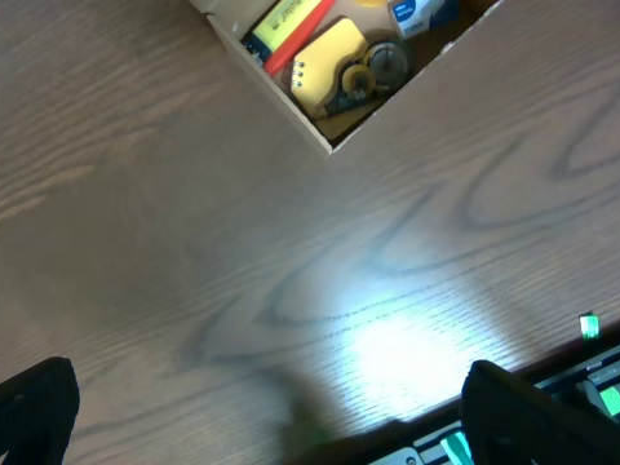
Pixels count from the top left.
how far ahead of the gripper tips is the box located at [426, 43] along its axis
33.7 centimetres
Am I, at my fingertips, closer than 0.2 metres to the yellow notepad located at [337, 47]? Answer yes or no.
no
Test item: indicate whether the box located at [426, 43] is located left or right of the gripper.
right
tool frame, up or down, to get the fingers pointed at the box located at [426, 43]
up
